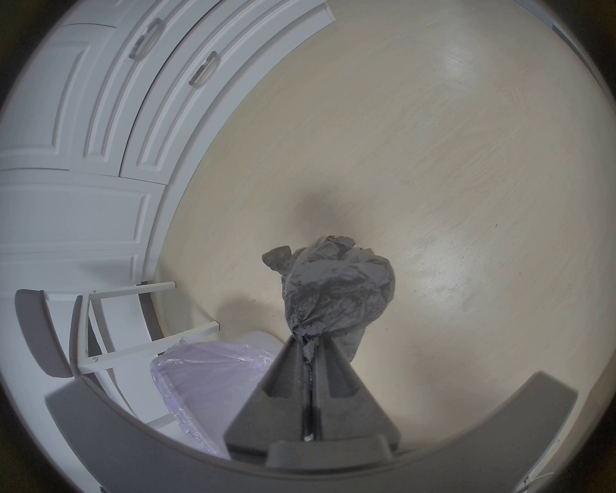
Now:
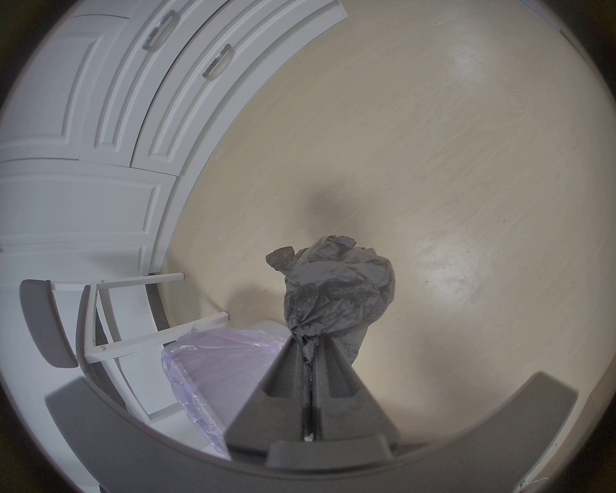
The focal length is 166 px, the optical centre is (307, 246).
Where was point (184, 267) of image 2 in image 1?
[176, 276]
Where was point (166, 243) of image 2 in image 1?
[158, 252]
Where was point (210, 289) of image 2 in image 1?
[201, 298]
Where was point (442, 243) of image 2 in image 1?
[431, 251]
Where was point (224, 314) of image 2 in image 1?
[215, 324]
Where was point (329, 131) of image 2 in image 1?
[314, 137]
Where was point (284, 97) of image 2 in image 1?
[270, 104]
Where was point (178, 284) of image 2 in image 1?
[170, 293]
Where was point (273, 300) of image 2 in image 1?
[261, 310]
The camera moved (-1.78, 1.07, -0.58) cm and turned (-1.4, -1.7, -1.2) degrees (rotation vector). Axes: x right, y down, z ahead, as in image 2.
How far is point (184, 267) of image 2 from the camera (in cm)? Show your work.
In image 1: (176, 276)
Lens distortion: too large to triangulate
Depth: about 64.6 cm
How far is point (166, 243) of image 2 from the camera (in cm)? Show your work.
In image 1: (158, 252)
Lens distortion: too large to triangulate
Depth: about 75.0 cm
